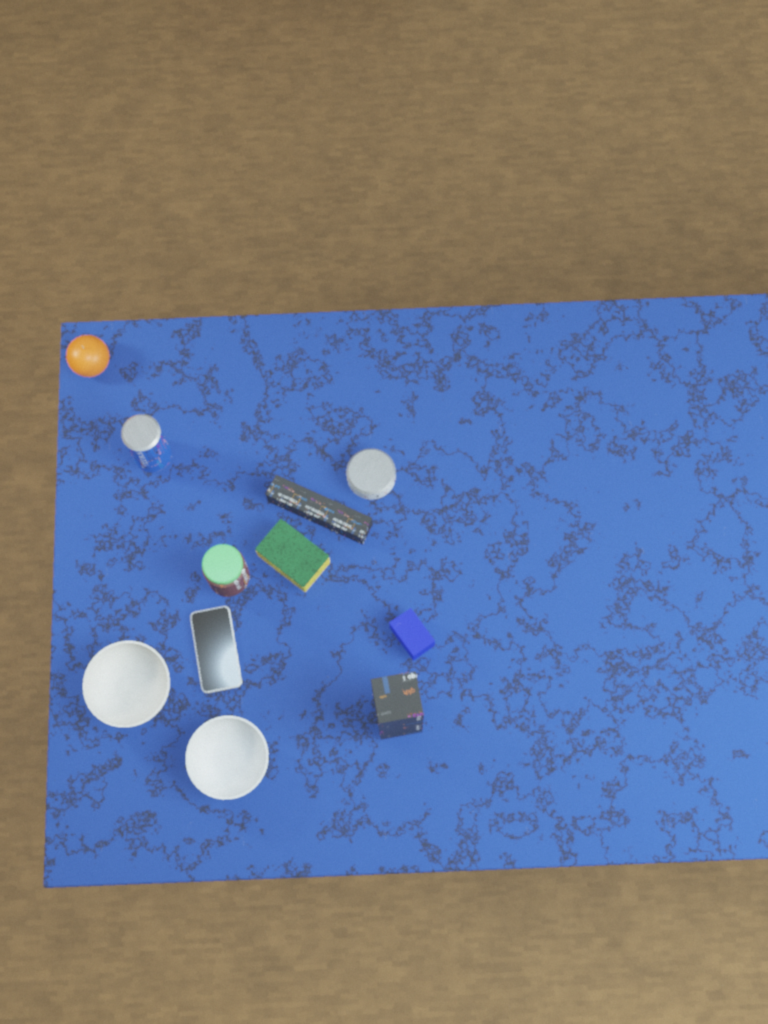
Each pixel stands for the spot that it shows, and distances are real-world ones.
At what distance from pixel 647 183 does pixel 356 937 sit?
6.367 ft

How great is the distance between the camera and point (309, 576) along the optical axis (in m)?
2.313

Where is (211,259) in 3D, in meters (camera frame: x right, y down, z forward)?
(-0.426, -0.624, 3.388)

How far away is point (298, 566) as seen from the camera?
2318 millimetres

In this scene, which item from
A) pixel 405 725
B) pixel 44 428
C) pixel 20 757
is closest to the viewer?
pixel 405 725

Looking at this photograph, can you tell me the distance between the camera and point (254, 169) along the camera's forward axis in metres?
3.459

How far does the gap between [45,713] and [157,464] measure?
0.946m

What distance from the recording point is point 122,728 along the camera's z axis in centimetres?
228.4

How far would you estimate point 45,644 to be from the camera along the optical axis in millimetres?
3114

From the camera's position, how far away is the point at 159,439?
231.0cm

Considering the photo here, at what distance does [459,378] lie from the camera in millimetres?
2456

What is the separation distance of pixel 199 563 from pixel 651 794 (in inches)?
33.52

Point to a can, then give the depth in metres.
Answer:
(146, 443), 2.299 metres

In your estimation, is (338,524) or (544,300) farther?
(544,300)

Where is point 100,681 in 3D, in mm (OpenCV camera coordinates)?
(-474, 283, 2290)

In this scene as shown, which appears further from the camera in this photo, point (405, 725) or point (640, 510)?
point (640, 510)

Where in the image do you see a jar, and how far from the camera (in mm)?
(225, 570), 2259 mm

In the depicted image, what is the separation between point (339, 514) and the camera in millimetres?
2338

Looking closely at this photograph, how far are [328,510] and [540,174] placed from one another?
4.831 feet
